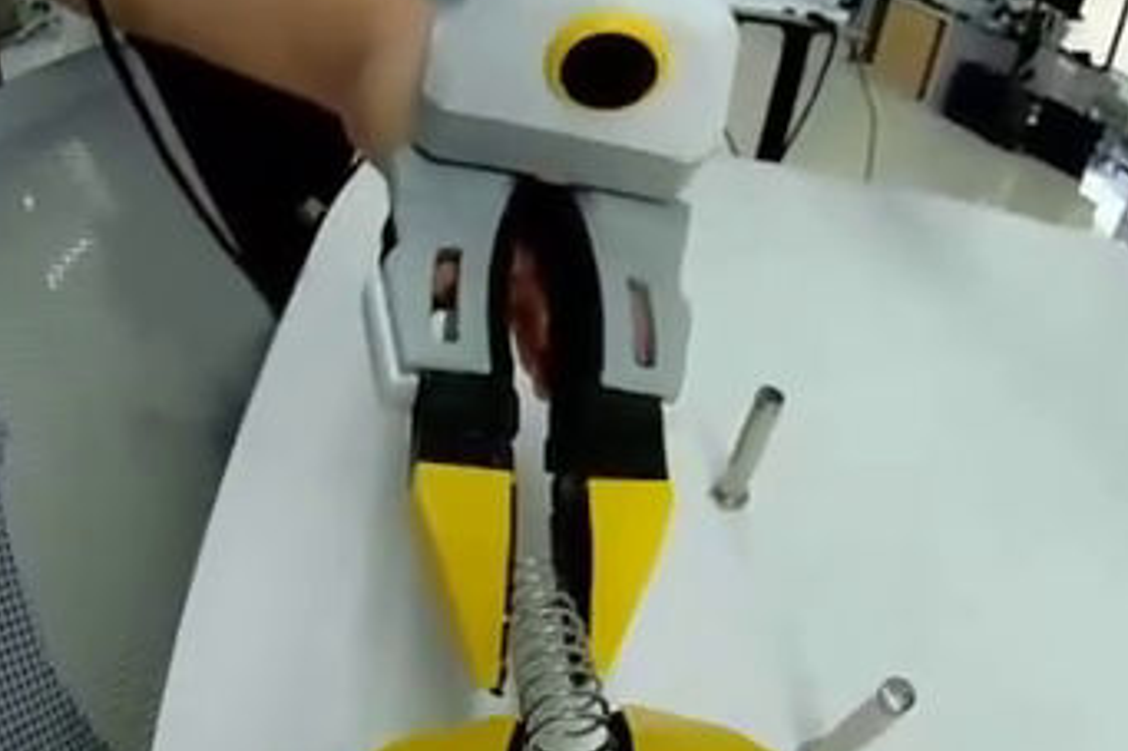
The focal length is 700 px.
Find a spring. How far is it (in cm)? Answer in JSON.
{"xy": [564, 706], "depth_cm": 12.5}
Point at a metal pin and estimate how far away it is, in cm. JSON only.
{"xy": [732, 487], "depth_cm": 28.5}
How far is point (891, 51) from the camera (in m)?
3.832
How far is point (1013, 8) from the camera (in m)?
3.275
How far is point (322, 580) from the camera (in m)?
0.242
